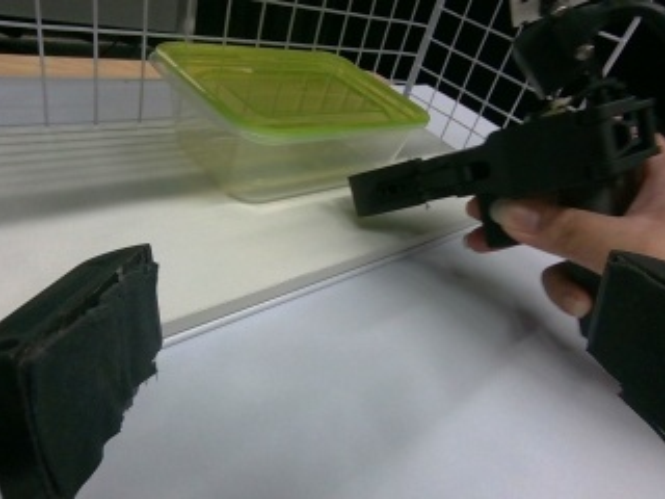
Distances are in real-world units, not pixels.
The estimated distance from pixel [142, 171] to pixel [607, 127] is 22.1 centimetres.
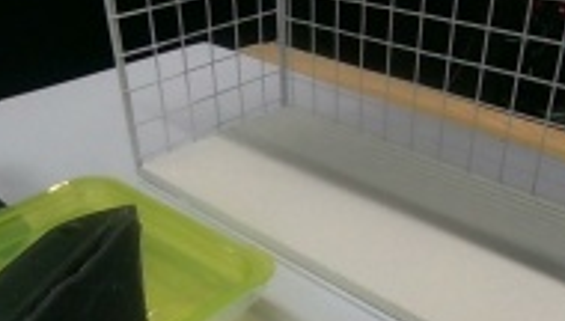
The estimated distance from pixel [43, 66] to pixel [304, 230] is 70.8 centimetres.
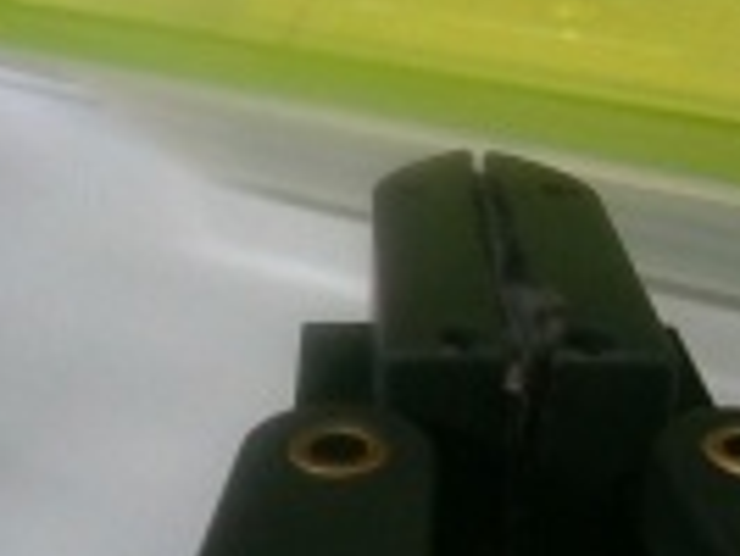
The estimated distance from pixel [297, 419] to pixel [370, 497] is 1.0 centimetres.
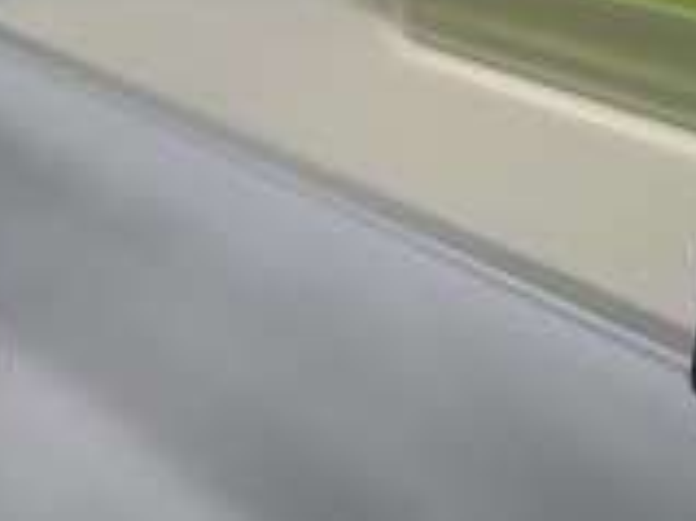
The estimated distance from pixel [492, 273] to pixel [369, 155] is 4.7 centimetres.
